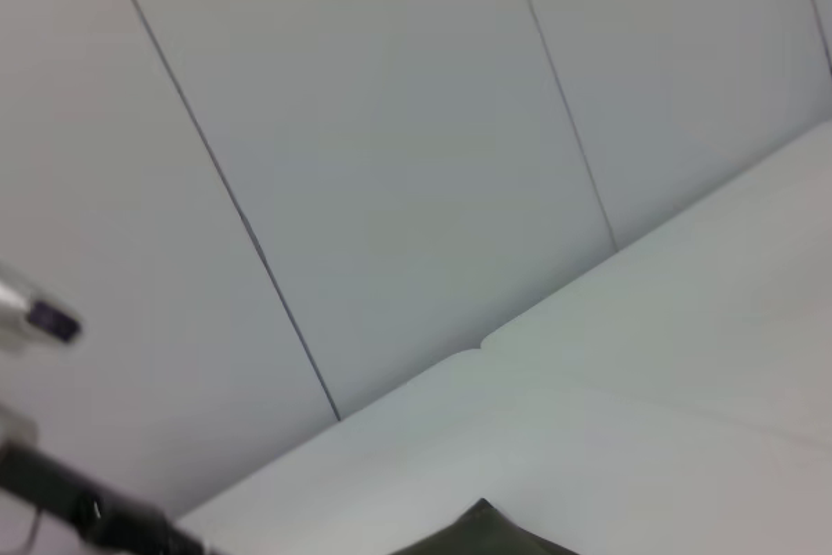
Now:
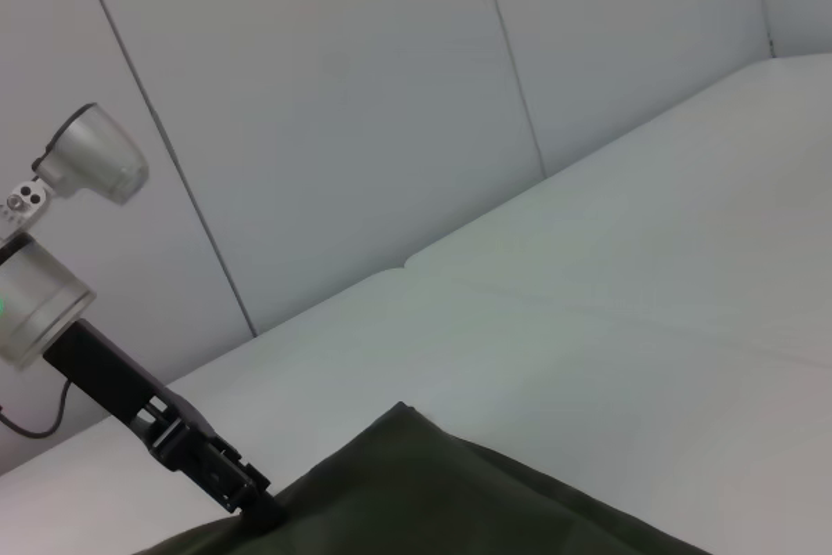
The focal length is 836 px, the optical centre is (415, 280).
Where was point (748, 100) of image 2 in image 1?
[817, 161]
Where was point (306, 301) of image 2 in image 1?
[386, 383]
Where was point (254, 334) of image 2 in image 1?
[338, 417]
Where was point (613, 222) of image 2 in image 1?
[686, 298]
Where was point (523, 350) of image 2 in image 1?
[602, 441]
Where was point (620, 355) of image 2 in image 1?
[700, 448]
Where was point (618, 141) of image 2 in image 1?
[686, 208]
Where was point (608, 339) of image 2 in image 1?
[686, 431]
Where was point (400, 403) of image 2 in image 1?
[482, 500]
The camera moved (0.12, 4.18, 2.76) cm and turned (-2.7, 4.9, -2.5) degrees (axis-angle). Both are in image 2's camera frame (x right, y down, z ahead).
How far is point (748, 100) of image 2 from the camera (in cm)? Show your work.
Match in image 1: (817, 161)
Lens distortion: small
With the camera's turn undone = (817, 161) rotated by (2.7, -4.9, 2.5) degrees = (740, 141)
Disparity in y = 141 − 100 = 41 px
Pixels from centre = 141 − 280 = -139 px
Depth = (focal length × move down − pixels from centre × move ahead) ÷ disparity = (836 × 4.18 − (-139) × 2.76) ÷ 41 = (3494.48 − (-383.64)) ÷ 41 = 3878.12 ÷ 41 = 94.6 cm
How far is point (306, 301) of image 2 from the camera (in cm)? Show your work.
Match in image 1: (386, 383)
Lens distortion: small
With the camera's turn undone = (386, 383) rotated by (2.7, -4.9, 2.5) degrees = (311, 341)
Disparity in y = 341 − 301 = 40 px
Pixels from centre = 341 − 280 = 61 px
Depth = (focal length × move down − pixels from centre × move ahead) ÷ disparity = (836 × 4.18 − 61 × 2.76) ÷ 40 = (3494.48 − 168.36) ÷ 40 = 3326.12 ÷ 40 = 83.2 cm
